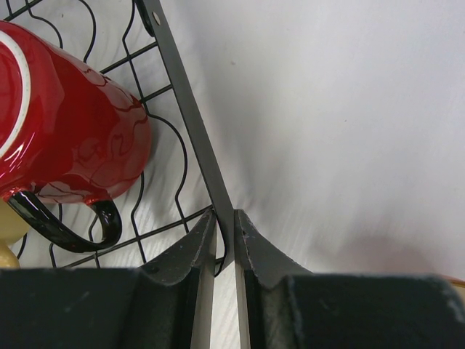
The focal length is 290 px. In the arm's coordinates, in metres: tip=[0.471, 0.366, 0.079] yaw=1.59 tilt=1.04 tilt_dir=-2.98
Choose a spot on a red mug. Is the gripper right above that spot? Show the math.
Red mug: pixel (66, 123)
Spot straight below the gripper: (226, 215)
Offset right in the picture ≈ -0.065 m
Offset up in the picture ≈ 0.040 m
Picture right, in the arm's axes = (cos(yaw), sin(yaw)) = (cos(1.59), sin(1.59)) = (-0.019, 1.000)
Picture up, in the arm's axes = (-sin(yaw), cos(yaw)) = (-1.000, -0.019)
Move = offset right * picture right + offset up * picture up = -0.065 * (-0.019, 1.000) + 0.040 * (-1.000, -0.019) = (-0.039, -0.066) m
Goal = tip + move = (0.471, 0.366) + (-0.039, -0.066) = (0.432, 0.300) m
Distance to move = sqrt((-0.039)^2 + (-0.066)^2) = 0.077 m
Lined up (within 0.02 m)? 0.077 >= 0.02, so no
